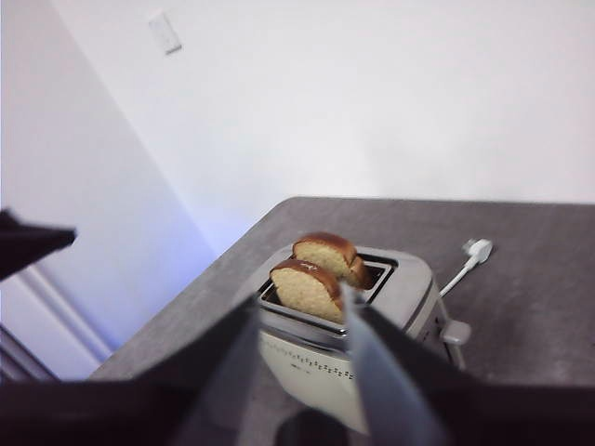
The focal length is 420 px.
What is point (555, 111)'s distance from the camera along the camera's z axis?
2.143ft

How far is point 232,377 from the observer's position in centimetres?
9.6

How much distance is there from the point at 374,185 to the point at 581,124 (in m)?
0.435

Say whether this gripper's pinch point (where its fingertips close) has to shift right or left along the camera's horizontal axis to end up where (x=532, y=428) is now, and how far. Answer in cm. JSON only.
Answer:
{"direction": "right", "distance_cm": 2.9}

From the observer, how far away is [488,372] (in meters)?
0.526

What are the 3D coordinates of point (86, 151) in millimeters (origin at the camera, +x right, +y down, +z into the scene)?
(-725, -232, 1400)

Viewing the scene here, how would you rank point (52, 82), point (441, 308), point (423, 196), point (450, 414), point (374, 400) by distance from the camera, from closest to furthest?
point (450, 414)
point (374, 400)
point (441, 308)
point (423, 196)
point (52, 82)

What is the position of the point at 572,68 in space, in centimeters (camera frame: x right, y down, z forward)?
(38.5, -22.1, 60.5)

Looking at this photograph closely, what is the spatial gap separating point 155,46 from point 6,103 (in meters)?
0.495

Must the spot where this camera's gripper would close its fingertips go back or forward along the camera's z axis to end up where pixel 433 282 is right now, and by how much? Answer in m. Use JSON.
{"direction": "forward", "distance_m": 0.316}

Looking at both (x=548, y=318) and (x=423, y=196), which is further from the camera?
(x=423, y=196)

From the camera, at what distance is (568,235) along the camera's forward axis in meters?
0.660

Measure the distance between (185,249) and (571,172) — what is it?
1.330 meters

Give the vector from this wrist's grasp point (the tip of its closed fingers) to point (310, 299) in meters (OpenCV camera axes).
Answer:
(0.007, 0.064, 0.347)

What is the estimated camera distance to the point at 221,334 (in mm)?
98

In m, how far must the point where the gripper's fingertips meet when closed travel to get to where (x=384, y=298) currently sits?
0.324

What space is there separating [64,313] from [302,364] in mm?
1203

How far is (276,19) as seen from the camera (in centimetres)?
87.4

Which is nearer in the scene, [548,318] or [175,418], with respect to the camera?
[175,418]

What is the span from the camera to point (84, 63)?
1.375 m

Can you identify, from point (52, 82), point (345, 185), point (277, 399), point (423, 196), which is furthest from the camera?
point (52, 82)

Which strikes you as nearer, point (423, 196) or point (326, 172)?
point (423, 196)

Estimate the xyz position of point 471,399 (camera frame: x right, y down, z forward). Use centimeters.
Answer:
(2.3, 2.5, 5.8)

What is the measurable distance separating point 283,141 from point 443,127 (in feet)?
1.439

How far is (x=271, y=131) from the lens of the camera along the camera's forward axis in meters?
1.092

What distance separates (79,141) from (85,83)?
194mm

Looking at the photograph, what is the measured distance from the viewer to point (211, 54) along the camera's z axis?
1.056 meters
